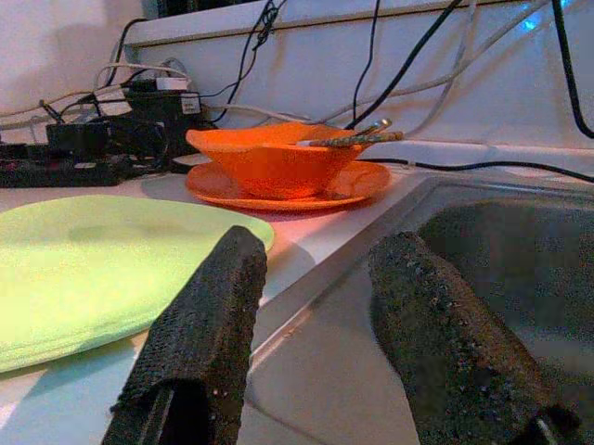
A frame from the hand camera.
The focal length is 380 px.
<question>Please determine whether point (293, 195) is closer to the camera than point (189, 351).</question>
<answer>Nope</answer>
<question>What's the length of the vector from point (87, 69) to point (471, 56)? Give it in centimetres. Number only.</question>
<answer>66.9</answer>
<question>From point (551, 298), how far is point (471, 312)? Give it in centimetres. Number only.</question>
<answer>38.6</answer>
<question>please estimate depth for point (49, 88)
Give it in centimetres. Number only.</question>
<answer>66.6</answer>
